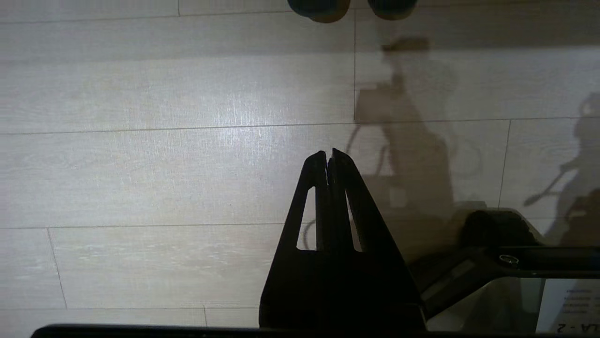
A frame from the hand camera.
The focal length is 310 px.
Input: the point at (231, 217) further than 1000 millimetres from cam
Output: no
Input: Estimate depth: the point at (149, 36). Measure in millimetres. Reply in plain English.
Output: It's roughly 548 millimetres from the lens.
Input: I want to know how far the point at (535, 149) is from the camera. Measure in millimetres. Reply in plain English.
Output: The point at (535, 149) sits about 569 millimetres away.
